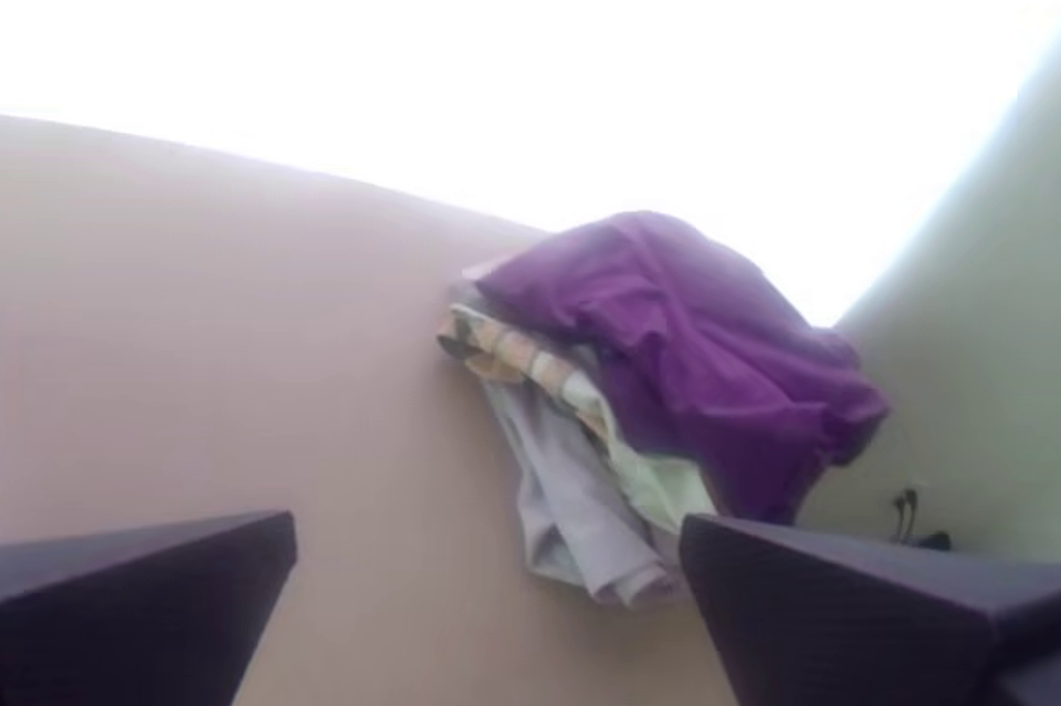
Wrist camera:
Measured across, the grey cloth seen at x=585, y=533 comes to 2.6 in.
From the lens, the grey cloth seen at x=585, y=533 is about 14.3 in away.
